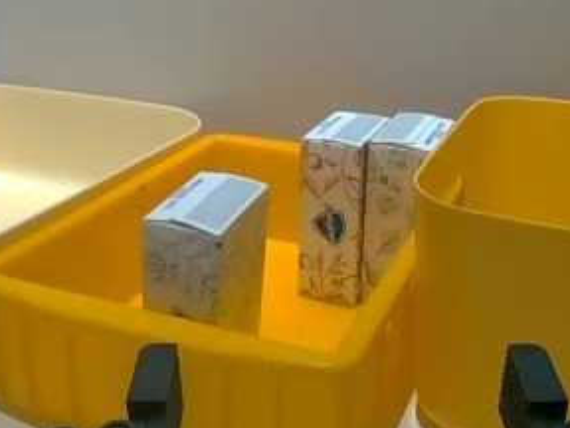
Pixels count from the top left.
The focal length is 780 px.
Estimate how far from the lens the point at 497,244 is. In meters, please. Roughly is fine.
0.29 meters.
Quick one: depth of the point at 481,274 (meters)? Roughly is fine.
0.30 meters.
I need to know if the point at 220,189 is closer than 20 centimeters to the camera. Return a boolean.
False
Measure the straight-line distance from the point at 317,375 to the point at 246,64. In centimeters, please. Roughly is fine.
31 centimeters.
